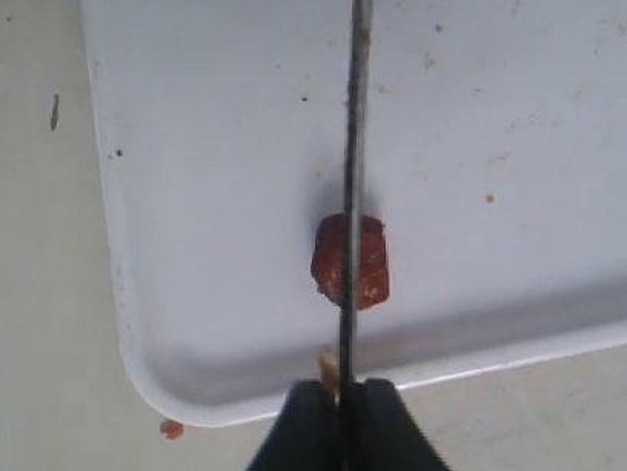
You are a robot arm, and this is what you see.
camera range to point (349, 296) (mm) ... 237
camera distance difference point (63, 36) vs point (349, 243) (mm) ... 52
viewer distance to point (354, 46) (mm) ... 272
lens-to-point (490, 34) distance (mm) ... 266
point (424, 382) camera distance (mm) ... 232
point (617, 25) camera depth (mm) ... 261
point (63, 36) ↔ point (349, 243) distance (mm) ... 143
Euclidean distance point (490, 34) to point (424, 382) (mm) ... 124
